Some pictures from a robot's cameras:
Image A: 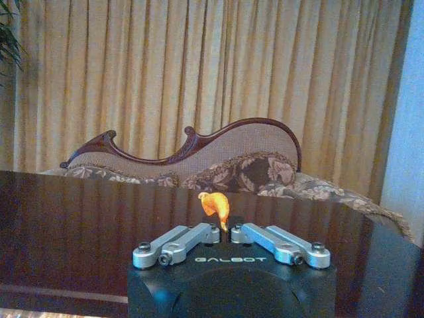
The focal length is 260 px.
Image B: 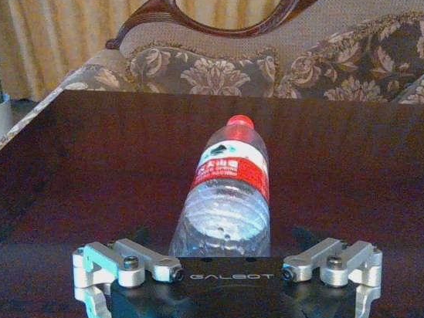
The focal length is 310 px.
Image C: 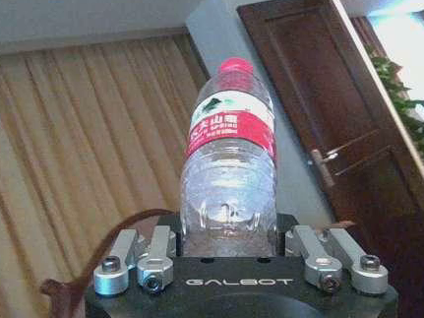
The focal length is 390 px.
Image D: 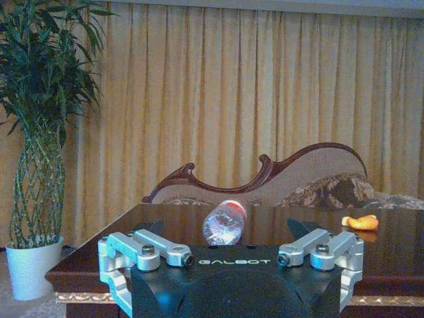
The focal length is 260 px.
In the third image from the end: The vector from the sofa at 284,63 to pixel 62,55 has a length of 1.54 meters.
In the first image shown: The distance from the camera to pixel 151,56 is 2.30 meters.
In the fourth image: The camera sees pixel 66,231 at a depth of 2.44 meters.
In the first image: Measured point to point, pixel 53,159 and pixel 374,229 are 2.65 meters apart.
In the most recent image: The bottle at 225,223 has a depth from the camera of 0.42 meters.
